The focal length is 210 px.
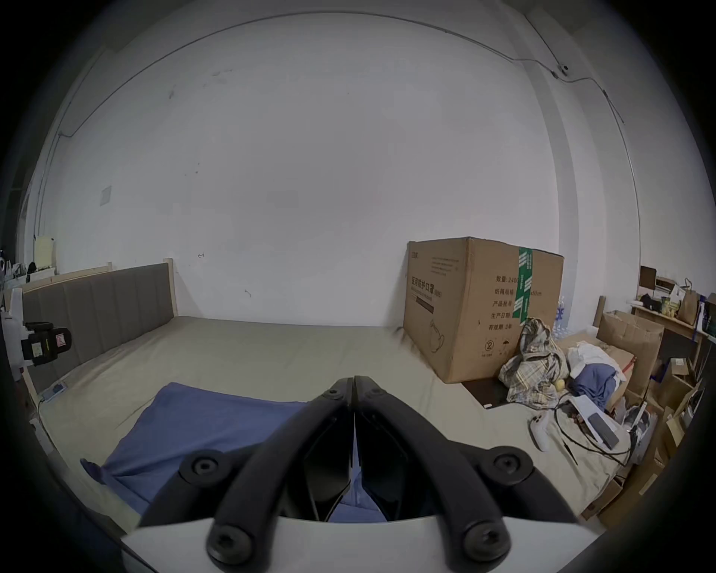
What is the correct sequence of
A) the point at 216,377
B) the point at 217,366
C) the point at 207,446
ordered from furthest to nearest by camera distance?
the point at 217,366, the point at 216,377, the point at 207,446

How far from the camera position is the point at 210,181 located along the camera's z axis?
1002 mm

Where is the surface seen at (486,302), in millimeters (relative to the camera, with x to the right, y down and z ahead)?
(415, 51, 608)

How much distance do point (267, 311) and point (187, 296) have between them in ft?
2.019

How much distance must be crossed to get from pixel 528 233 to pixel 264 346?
1.804 meters

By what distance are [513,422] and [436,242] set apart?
699 millimetres

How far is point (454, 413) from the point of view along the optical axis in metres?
0.500

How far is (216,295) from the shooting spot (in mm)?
1133

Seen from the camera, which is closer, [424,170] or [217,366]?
[217,366]

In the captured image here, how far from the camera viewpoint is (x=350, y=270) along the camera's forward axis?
1.166 meters

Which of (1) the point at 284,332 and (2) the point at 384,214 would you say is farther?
(2) the point at 384,214

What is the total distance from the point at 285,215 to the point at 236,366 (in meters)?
0.810

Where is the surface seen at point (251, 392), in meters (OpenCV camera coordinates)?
(-0.327, 0.322, 0.543)

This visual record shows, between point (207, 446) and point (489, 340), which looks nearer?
point (207, 446)

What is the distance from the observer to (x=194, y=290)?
3.654 ft

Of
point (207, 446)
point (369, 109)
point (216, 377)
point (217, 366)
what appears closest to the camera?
point (207, 446)

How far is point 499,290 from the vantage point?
60.3cm

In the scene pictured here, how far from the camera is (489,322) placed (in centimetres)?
62.2

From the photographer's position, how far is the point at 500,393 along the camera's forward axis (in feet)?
1.828

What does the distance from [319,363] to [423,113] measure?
151.9 centimetres

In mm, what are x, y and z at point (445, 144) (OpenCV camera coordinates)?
(538, -887, 1052)

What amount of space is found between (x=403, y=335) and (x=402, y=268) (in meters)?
0.373

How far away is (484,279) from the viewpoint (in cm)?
59.5
